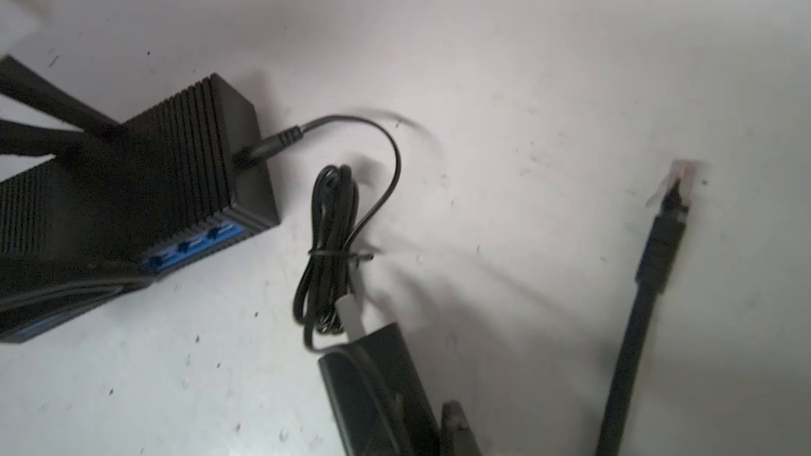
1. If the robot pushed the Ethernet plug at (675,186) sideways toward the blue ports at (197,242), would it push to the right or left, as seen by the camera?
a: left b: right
a: left
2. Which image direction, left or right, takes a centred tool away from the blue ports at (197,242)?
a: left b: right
b: right
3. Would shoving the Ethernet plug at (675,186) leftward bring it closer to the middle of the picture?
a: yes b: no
a: yes
